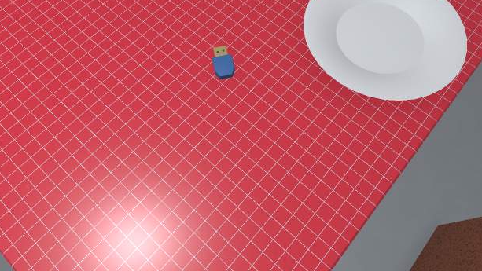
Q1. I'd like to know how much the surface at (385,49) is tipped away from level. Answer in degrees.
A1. 0

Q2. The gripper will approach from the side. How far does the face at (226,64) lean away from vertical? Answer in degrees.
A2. 89

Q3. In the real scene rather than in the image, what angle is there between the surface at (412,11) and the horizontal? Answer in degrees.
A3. 27

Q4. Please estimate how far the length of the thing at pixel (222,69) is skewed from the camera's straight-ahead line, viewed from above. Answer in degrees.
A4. 9

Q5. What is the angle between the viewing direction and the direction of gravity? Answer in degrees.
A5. 21

